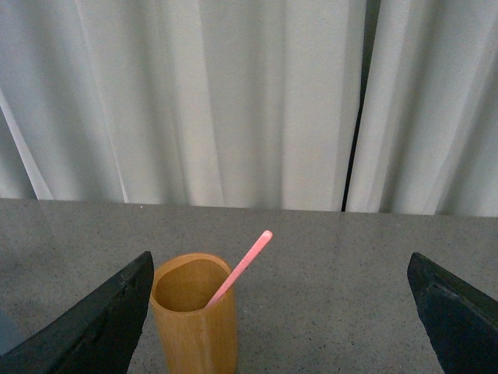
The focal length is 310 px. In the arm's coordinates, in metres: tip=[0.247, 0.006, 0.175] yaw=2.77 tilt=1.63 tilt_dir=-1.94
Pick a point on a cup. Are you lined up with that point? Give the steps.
Cup: at (198, 335)
Spot straight below the gripper: below the image
Gap right in the image: about -0.060 m
Gap up in the image: about 0.107 m
Image right, in the arm's axes = (cos(yaw), sin(yaw)) = (cos(2.77), sin(2.77)) = (-0.932, 0.363)
Image up, in the arm's axes = (-sin(yaw), cos(yaw)) = (-0.363, -0.932)
Move = gap right * image right + gap up * image up = -0.060 * (-0.932, 0.363) + 0.107 * (-0.363, -0.932) = (0.017, -0.122) m
Target = tip + move = (0.247, 0.006) + (0.017, -0.122) = (0.264, -0.116) m
Length of the move = sqrt(0.017^2 + (-0.122)^2) = 0.123 m
Lined up (within 0.02 m)? 0.123 >= 0.02, so no
